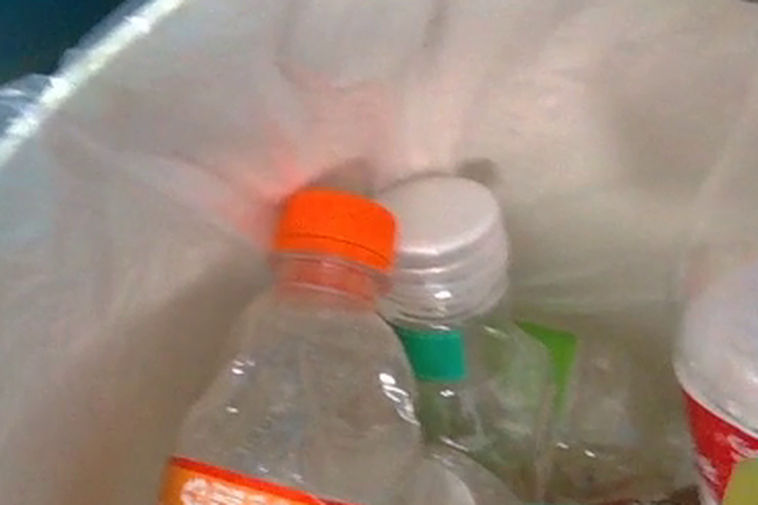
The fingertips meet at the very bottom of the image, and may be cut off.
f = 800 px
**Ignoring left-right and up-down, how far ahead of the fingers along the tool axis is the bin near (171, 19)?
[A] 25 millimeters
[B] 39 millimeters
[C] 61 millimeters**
B

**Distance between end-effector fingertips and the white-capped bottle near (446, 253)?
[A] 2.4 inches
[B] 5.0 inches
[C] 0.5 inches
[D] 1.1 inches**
B

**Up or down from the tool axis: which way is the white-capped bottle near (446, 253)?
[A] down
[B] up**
A

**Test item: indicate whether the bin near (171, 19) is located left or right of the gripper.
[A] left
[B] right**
A

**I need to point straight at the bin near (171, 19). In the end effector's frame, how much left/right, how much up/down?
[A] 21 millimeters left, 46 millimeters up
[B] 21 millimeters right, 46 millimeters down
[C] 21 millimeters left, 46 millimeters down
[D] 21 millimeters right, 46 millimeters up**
A

